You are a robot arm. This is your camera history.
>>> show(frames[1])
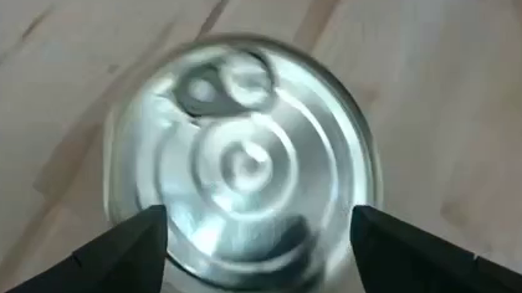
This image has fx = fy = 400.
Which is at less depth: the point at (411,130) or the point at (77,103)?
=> Closer: the point at (77,103)
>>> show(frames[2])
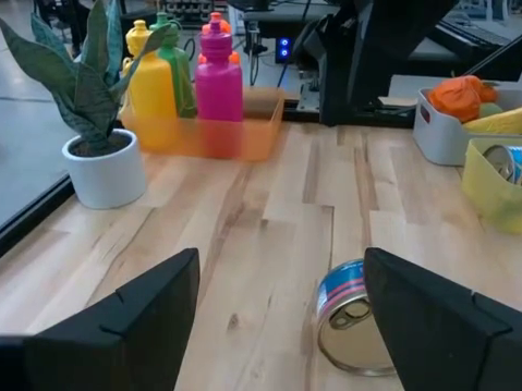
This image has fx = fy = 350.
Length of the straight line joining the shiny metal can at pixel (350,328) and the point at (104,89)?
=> Just about 356 millimeters.
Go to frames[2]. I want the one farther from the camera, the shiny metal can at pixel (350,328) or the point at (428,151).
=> That's the point at (428,151).
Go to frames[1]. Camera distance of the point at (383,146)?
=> Roughly 188 millimeters from the viewpoint.
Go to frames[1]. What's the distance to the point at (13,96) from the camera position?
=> 135 millimeters, roughly.
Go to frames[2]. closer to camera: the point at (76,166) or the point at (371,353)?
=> Pretty sure it's the point at (371,353).
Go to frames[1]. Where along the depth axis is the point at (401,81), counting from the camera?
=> Depth: 199 millimeters.
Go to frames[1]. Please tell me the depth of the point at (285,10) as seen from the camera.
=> Roughly 183 millimeters.
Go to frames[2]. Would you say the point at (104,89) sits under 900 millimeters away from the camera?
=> yes
